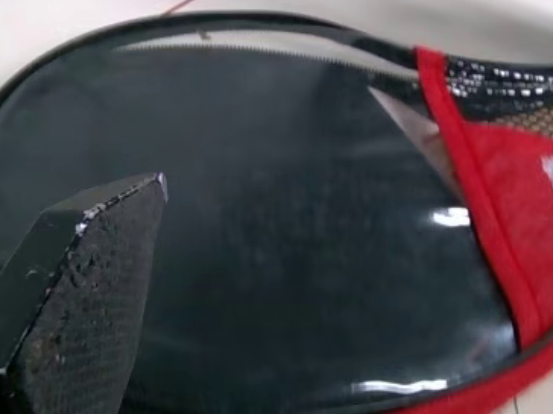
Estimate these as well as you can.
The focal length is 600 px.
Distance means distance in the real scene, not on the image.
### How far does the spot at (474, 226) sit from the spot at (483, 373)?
49 mm.

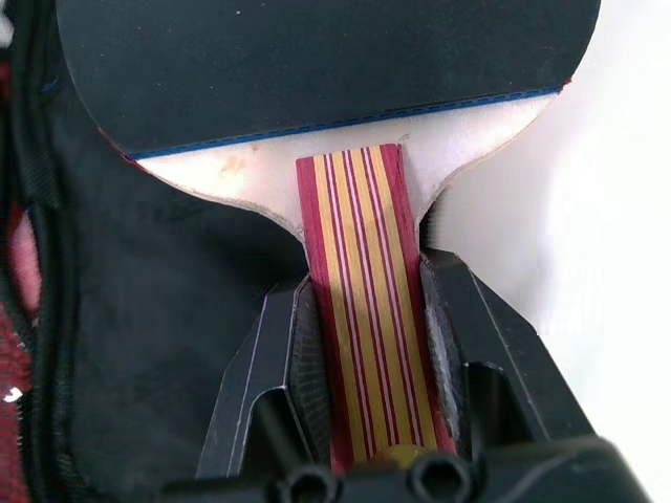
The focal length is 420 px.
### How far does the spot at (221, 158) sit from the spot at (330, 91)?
31 mm.

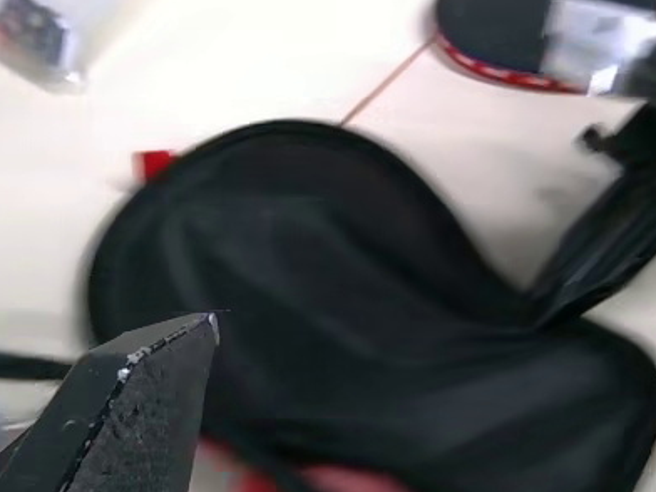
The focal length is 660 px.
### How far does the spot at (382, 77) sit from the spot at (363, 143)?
74 mm.

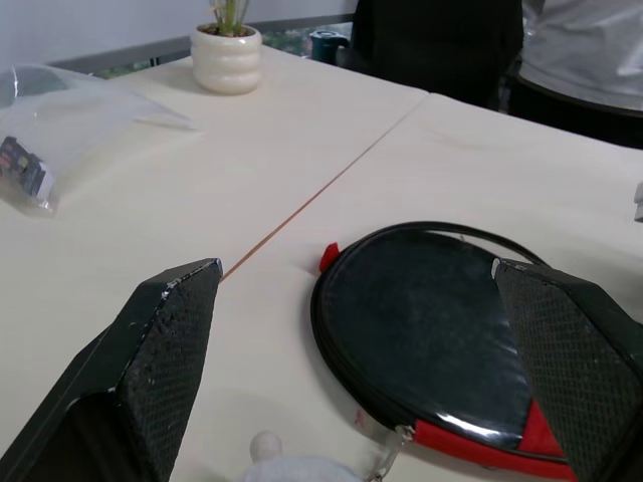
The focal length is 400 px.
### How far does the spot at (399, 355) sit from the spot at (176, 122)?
370 mm.

